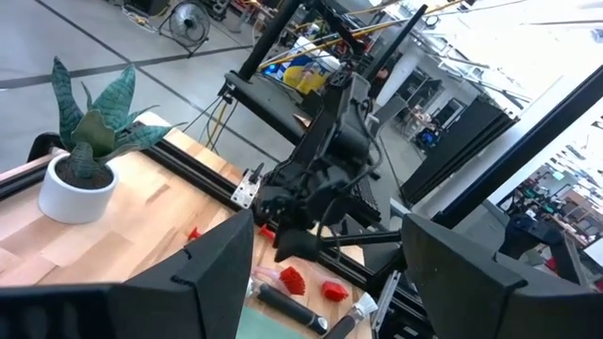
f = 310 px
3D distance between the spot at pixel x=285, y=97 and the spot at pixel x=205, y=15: 3.03 meters
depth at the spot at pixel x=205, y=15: 3.58 meters
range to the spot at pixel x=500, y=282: 0.06 meters
